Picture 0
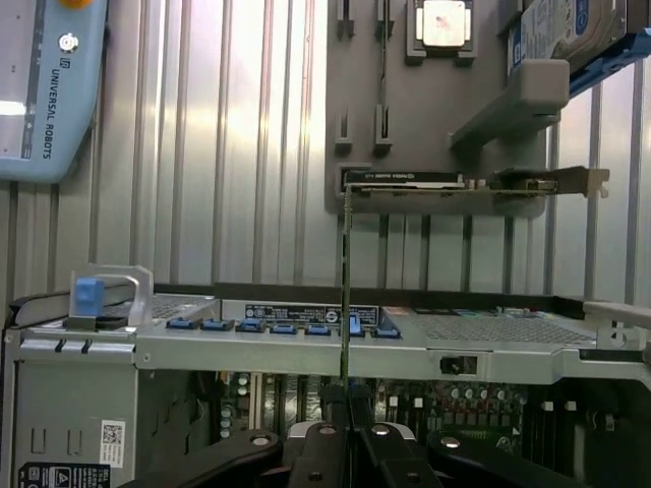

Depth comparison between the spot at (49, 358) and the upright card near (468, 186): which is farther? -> the upright card near (468, 186)
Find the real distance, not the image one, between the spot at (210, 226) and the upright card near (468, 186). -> 9.2 in
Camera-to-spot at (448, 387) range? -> 14.3 in
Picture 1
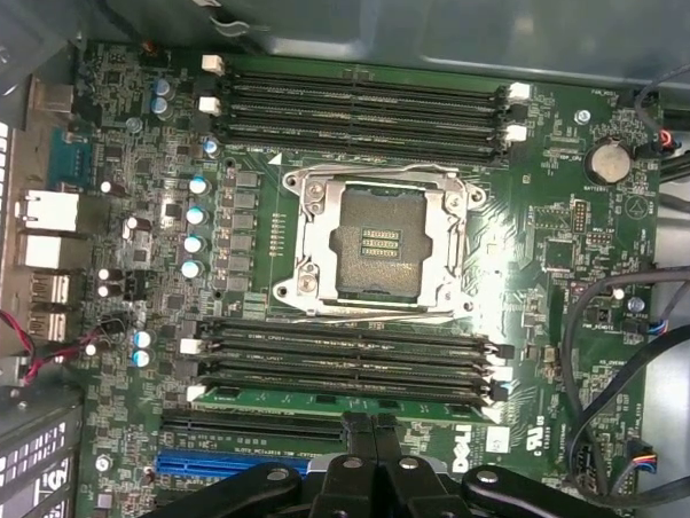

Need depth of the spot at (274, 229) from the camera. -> 9.0 in
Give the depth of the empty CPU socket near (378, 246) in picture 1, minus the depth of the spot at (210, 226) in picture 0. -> -6.1 in
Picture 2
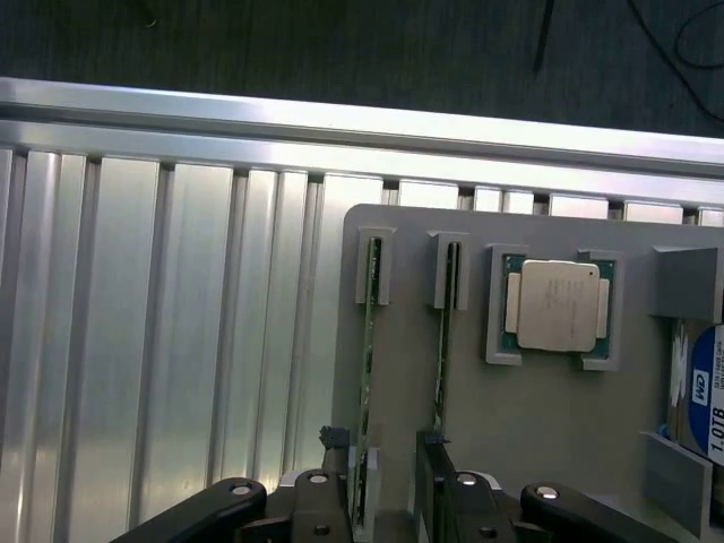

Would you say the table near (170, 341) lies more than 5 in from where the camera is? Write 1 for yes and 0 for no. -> 1
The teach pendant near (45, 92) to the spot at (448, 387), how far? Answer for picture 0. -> 17.6 in
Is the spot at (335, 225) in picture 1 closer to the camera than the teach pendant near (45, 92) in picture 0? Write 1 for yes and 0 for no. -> 1
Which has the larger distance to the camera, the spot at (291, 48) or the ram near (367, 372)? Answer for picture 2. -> the spot at (291, 48)
